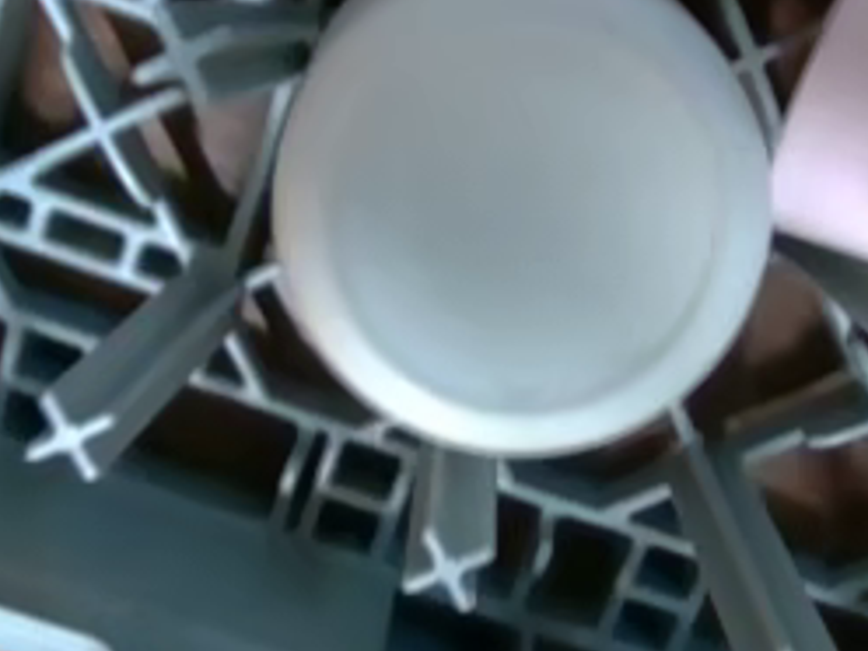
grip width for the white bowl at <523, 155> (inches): 2.3
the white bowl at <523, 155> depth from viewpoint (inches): 4.9
